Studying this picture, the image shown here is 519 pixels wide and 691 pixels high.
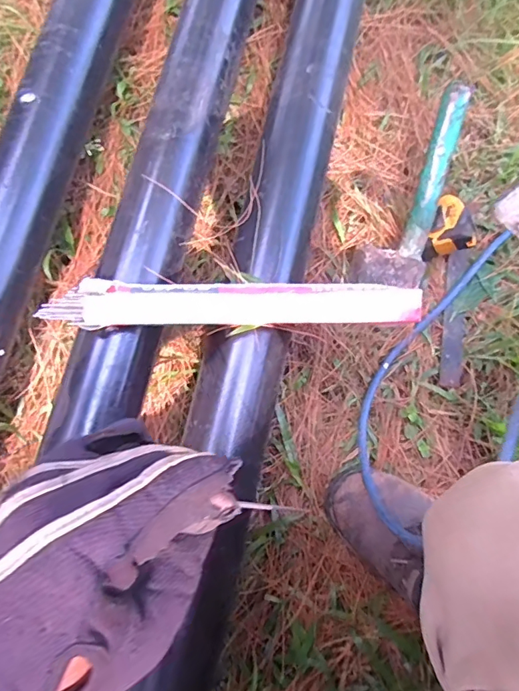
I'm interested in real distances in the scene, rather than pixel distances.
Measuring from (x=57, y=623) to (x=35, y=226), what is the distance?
0.474 meters

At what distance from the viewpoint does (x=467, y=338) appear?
64.4cm

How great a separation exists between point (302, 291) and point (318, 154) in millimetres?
185

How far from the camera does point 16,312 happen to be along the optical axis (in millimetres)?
538

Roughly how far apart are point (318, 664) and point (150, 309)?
1.389ft

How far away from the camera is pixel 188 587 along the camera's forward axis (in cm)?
21.9

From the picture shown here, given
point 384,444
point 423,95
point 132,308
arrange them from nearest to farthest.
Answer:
1. point 132,308
2. point 384,444
3. point 423,95

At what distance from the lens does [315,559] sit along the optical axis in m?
0.581

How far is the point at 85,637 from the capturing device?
0.170 meters

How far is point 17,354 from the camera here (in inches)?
25.41

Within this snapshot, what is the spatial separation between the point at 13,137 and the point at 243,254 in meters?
0.290

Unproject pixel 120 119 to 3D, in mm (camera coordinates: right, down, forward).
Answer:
(-199, -324, 679)

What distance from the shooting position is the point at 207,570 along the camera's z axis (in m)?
0.437

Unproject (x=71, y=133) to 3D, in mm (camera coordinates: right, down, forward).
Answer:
(-223, -251, 563)

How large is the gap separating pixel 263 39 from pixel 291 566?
2.492ft

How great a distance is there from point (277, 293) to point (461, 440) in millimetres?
345

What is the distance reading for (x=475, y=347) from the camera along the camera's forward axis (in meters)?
0.637

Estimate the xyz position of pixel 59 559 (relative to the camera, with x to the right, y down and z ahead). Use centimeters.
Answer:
(-7.1, 7.6, 16.8)

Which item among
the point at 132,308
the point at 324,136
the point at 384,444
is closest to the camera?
the point at 132,308

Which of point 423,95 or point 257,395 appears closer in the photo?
point 257,395

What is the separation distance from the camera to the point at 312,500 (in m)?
0.591

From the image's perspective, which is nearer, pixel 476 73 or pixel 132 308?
pixel 132 308

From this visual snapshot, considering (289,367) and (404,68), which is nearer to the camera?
(289,367)
